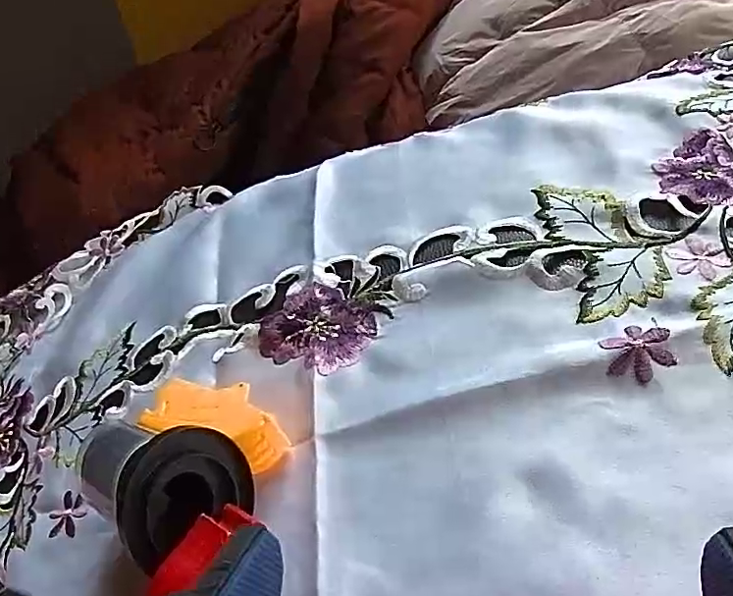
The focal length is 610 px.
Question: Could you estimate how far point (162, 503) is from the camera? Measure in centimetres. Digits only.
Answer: 19.1

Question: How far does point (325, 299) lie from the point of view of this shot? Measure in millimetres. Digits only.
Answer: 292

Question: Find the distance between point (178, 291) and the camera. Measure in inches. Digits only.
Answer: 13.5

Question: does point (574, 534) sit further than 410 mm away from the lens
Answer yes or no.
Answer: No

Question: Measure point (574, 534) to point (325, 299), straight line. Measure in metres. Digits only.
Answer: 0.163

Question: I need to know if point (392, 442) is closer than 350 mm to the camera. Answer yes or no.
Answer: Yes

